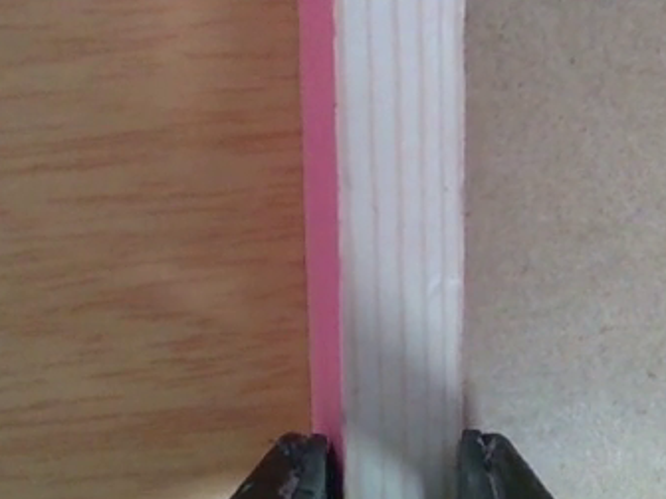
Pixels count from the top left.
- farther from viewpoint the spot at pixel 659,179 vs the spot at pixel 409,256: spot at pixel 659,179
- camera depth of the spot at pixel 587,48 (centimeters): 10.0
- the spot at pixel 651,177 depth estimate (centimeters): 10.6
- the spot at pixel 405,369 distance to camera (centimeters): 8.7
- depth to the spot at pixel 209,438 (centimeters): 10.5
